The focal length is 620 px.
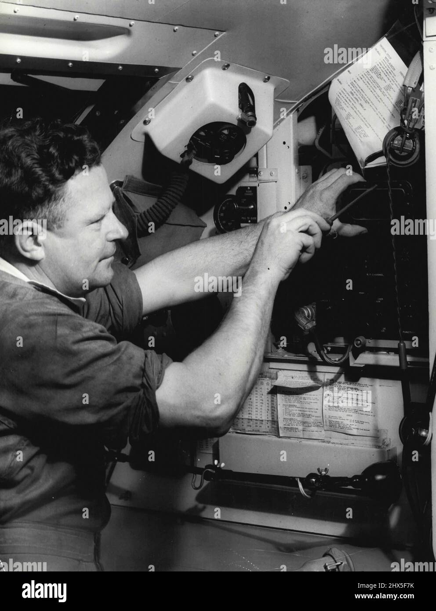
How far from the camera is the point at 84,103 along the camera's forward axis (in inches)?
80.0

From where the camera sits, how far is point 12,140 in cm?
159

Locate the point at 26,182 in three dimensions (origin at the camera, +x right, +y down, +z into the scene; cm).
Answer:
(-49, -31, 156)

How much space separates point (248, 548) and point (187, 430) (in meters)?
0.83

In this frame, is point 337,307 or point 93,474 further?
point 337,307

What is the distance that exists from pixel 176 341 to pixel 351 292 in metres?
0.66

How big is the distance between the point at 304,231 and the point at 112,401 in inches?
28.1

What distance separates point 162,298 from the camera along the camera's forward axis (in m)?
1.96

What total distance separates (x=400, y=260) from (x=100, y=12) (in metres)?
1.13

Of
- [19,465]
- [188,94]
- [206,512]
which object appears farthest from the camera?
[206,512]

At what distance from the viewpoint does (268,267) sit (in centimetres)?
159

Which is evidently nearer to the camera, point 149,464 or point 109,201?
point 109,201

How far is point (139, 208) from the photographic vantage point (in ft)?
6.99

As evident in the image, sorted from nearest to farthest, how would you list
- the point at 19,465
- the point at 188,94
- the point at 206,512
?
the point at 19,465 → the point at 188,94 → the point at 206,512

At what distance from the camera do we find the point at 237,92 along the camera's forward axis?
1962mm

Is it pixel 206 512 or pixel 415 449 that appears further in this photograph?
pixel 206 512

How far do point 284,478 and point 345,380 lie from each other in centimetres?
40

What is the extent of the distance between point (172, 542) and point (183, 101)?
1519mm

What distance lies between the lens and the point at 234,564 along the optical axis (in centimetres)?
199

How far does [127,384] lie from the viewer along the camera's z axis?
139 cm

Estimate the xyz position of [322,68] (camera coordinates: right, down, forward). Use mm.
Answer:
(330, -746, 1945)

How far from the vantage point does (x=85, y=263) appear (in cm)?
163

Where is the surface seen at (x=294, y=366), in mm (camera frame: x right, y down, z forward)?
(267, 212, 2148)
